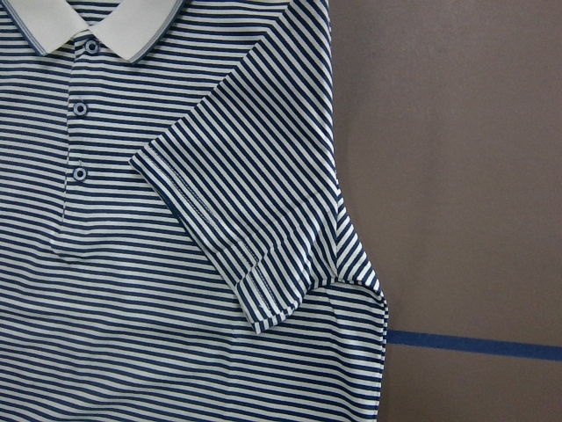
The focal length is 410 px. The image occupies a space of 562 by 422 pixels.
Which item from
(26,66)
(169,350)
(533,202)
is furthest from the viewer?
(26,66)

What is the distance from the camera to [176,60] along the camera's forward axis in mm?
312

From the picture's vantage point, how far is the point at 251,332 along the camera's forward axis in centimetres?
29.7

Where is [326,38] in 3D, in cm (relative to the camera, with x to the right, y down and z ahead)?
(3.0, -11.8, 28.1)

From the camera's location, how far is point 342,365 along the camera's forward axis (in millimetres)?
287

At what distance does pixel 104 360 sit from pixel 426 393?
0.239 meters

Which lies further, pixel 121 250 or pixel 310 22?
pixel 121 250

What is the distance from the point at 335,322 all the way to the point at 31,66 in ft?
1.020

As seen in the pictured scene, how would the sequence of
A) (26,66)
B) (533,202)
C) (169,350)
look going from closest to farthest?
1. (533,202)
2. (169,350)
3. (26,66)

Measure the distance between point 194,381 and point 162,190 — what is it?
0.144 metres

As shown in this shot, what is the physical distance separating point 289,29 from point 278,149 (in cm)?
8.4

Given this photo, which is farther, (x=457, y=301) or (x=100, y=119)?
(x=100, y=119)

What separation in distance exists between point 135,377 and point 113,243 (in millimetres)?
103

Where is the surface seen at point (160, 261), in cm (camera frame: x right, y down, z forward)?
(-9.2, 3.9, 30.8)

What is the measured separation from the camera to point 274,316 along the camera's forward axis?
283mm

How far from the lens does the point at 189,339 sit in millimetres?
302

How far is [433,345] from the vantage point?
28.6cm

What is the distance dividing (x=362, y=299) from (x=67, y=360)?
23.1 centimetres

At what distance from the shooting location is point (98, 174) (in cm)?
31.3

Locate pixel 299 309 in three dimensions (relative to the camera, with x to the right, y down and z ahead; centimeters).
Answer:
(1.3, 7.2, 29.6)

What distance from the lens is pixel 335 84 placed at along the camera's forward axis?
0.988 ft

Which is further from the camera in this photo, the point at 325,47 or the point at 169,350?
the point at 169,350

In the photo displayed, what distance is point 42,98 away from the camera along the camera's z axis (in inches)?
12.67
